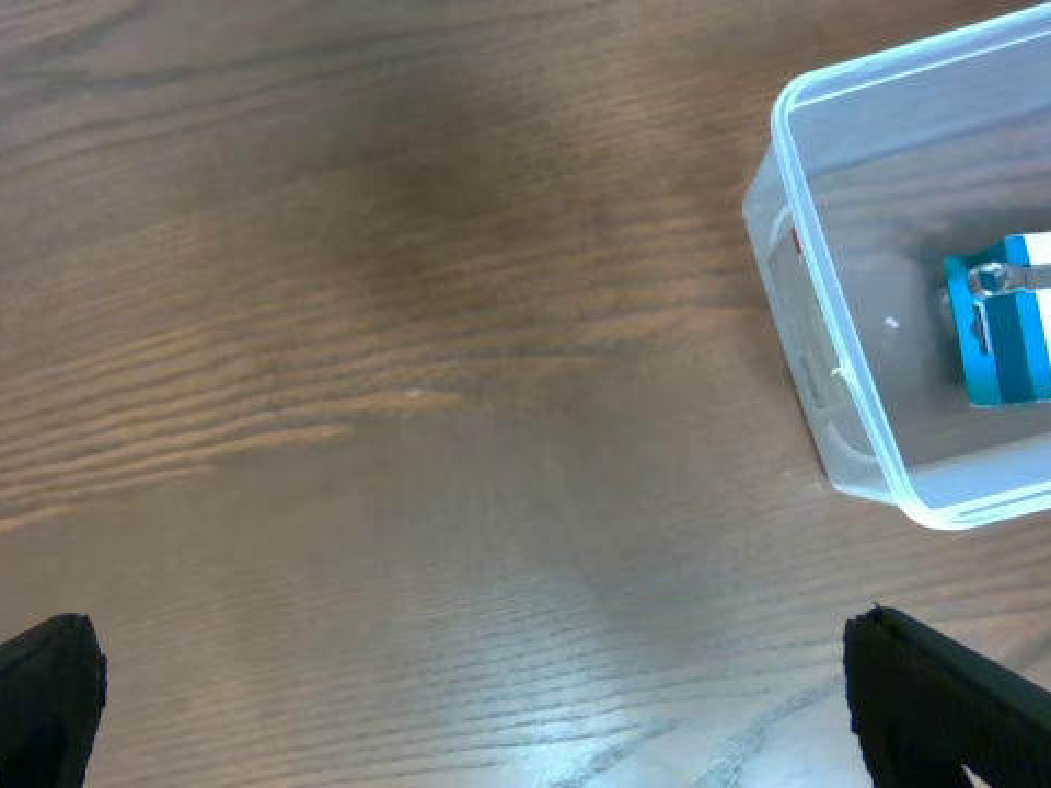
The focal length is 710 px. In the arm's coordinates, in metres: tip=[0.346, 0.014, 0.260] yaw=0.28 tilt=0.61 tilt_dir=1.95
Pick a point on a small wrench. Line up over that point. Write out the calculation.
Small wrench: at (995, 276)
Where the gripper would land: (532, 542)
Error right in the image ≈ 0.214 m
Error up in the image ≈ 0.125 m
Image right, in the arm's axes = (cos(yaw), sin(yaw)) = (cos(0.28), sin(0.28)) = (0.961, 0.276)
Image up, in the arm's axes = (-sin(yaw), cos(yaw)) = (-0.276, 0.961)
Move = error right × image right + error up × image up = 0.214 × (0.961, 0.276) + 0.125 × (-0.276, 0.961) = (0.171, 0.179) m
Target = tip + move = (0.346, 0.014) + (0.171, 0.179) = (0.517, 0.193) m
Length of the move = √(0.171² + 0.179²) = 0.248 m
Lined up before the move (within 0.02 m)? 0.248 ≥ 0.02, so no
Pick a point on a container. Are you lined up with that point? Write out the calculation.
Container: at (1006, 130)
Where the gripper would land: (532, 542)
Error right in the image ≈ 0.250 m
Error up in the image ≈ 0.217 m
Image right, in the arm's axes = (cos(yaw), sin(yaw)) = (cos(0.28), sin(0.28)) = (0.961, 0.276)
Image up, in the arm's axes = (-sin(yaw), cos(yaw)) = (-0.276, 0.961)
Move = error right × image right + error up × image up = 0.250 × (0.961, 0.276) + 0.217 × (-0.276, 0.961) = (0.180, 0.278) m
Target = tip + move = (0.346, 0.014) + (0.180, 0.278) = (0.526, 0.292) m
Length of the move = √(0.180² + 0.278²) = 0.331 m
Lined up (within 0.02 m)? 0.331 ≥ 0.02, so no
